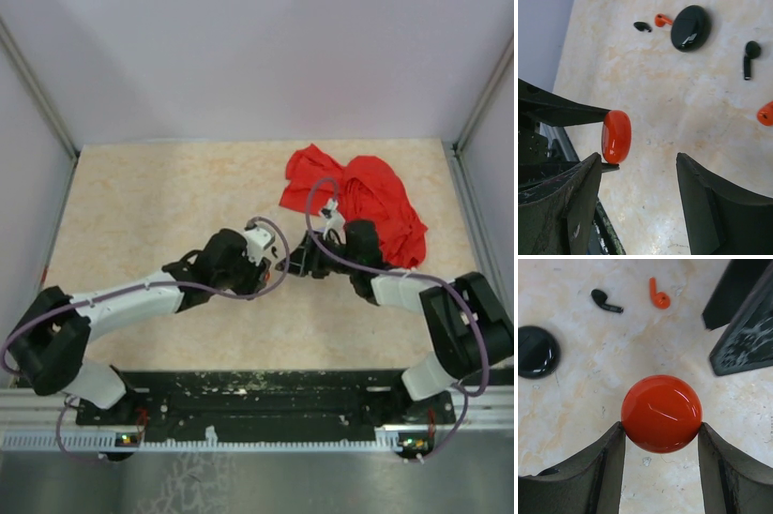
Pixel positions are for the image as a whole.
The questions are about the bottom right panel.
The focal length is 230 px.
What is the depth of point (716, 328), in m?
0.156
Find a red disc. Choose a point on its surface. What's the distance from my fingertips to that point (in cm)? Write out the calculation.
Where the fingertips would meet: pixel (662, 429), depth: about 14.9 cm
Red disc: pixel (661, 414), depth: about 12.8 cm
Ahead = object depth - fingertip depth = 12.8 - 14.9 = -2.1 cm
Right of the fingertips: about -0.1 cm
Down from the fingertips: about -1.1 cm
Distance = sqrt(ahead^2 + right^2 + down^2) = sqrt((-2.1)^2 + (-0.1)^2 + (-1.1)^2) = 2.4 cm
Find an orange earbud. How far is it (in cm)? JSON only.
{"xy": [659, 295], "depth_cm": 21.5}
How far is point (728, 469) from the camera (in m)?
0.082
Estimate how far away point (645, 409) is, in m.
0.128
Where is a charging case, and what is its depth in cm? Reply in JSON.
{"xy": [531, 351], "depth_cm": 20.1}
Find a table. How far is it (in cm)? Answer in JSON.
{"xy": [752, 435], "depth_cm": 23.1}
